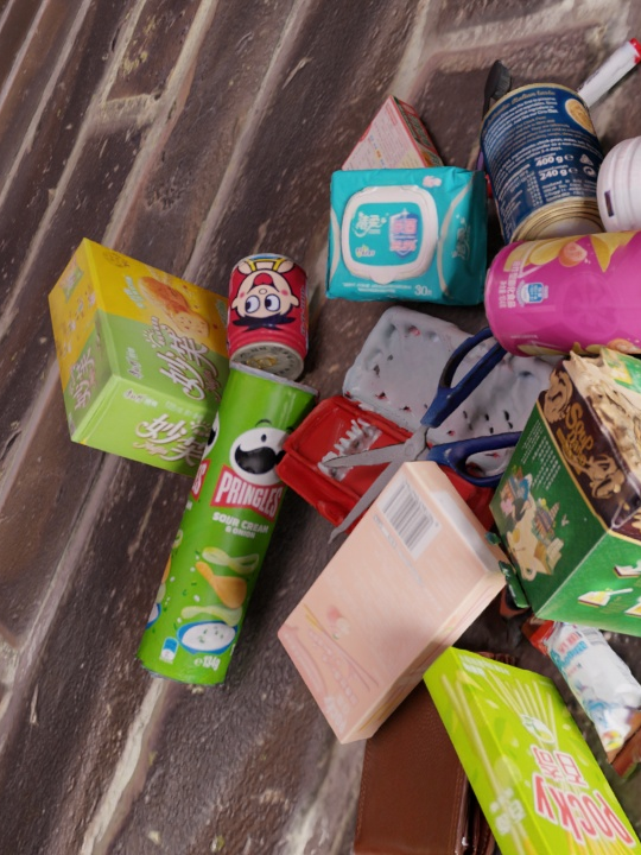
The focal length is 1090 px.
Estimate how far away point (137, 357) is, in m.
0.876
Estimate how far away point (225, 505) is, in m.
0.778
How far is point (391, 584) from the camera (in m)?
0.615
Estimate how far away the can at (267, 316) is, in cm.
90.1
